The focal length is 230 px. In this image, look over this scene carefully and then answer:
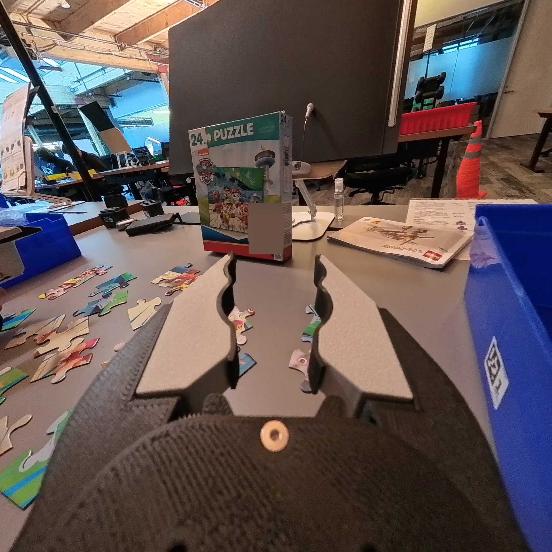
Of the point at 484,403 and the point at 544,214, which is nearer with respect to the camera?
the point at 484,403

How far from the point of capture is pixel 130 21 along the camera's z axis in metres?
4.699

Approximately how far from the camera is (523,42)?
420.4 centimetres

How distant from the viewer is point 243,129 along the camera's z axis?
344 mm

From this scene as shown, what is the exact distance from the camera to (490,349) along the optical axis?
17.1cm

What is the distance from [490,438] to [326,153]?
1.210 ft

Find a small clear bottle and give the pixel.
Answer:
[339,198]

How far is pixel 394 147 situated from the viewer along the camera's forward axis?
0.319 metres

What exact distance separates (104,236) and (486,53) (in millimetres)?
7218

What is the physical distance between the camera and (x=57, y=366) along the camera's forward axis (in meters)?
0.265

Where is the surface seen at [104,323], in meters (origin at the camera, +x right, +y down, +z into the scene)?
(-0.241, 0.066, 0.325)

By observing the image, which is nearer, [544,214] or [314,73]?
[544,214]

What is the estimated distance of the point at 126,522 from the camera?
39mm

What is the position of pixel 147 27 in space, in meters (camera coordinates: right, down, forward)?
(-2.662, -5.172, 4.814)

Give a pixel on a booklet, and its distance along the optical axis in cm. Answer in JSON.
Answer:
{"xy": [400, 242], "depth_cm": 38.5}

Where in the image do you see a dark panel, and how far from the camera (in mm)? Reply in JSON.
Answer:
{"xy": [283, 74], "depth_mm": 371}

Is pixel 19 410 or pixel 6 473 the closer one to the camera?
pixel 6 473

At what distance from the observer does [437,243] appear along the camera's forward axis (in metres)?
0.358

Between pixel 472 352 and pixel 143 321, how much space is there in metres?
0.372

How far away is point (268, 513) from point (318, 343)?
44mm
